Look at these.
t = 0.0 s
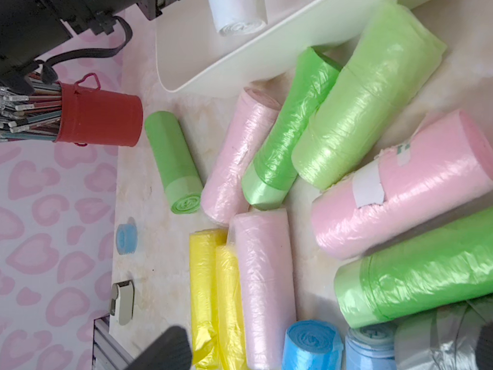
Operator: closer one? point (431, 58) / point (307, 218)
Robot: Point (431, 58).
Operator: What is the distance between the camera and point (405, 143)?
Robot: 7.5in.
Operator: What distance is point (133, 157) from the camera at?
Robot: 26.6in.
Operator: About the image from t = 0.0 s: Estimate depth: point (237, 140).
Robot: 13.2in.
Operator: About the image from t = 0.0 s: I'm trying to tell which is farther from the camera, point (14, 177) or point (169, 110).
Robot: Point (14, 177).
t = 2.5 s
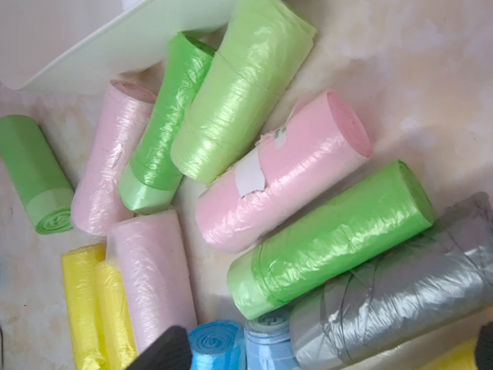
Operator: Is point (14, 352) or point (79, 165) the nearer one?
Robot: Point (79, 165).
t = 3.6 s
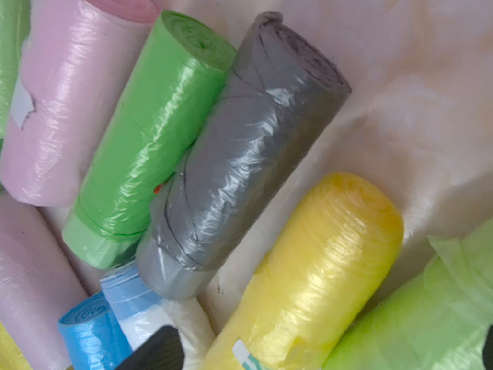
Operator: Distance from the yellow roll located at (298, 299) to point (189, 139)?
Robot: 3.5in.
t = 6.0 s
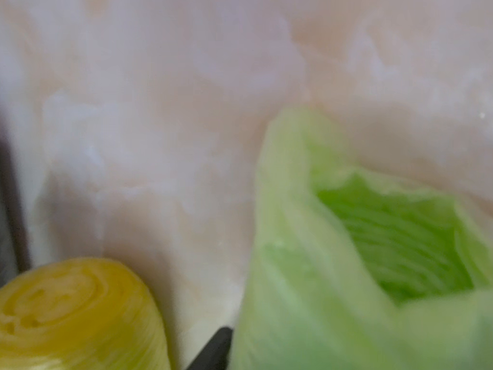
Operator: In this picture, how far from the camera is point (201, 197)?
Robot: 4.1in.
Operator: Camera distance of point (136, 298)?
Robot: 4.5in.
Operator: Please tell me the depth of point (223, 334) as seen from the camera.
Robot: 3.7in.
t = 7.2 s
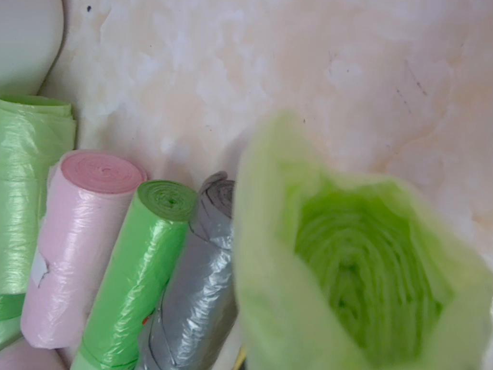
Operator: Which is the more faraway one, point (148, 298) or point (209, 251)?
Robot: Point (148, 298).
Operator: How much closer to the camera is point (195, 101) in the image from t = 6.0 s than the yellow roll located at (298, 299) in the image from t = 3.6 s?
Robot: 1.8in.
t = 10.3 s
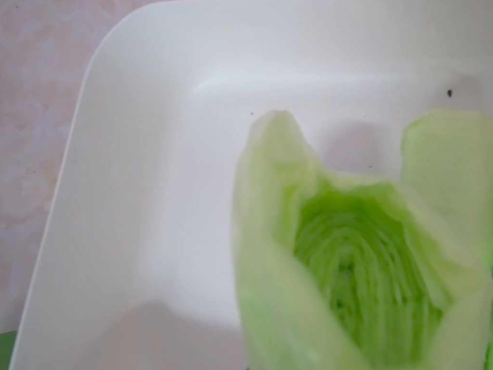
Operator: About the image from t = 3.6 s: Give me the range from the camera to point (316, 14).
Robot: 5.7in.
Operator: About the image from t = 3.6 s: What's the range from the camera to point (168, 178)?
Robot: 7.5in.
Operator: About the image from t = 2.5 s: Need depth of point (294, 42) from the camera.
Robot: 8.0in.
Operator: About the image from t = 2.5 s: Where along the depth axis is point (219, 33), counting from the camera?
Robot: 11.1in.
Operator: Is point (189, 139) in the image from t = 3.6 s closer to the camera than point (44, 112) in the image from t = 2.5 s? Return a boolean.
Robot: True
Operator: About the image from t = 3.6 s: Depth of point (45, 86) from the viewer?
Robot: 7.3in.
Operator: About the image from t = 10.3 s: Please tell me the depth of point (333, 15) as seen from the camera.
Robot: 6.6in.
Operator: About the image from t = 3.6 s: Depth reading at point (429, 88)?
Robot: 4.9in.
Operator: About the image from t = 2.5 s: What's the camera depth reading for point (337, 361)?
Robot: 7.8in.
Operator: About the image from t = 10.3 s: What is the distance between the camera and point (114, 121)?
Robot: 9.9in.
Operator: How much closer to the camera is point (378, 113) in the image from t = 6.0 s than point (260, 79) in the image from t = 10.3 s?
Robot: 7.0in.
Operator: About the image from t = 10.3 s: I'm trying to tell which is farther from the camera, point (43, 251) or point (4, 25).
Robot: Point (4, 25).
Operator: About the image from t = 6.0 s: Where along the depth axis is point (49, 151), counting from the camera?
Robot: 4.8in.
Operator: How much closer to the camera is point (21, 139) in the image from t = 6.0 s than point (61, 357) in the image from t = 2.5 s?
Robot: 14.5in.
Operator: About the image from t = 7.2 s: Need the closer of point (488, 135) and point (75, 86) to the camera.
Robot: Point (488, 135).
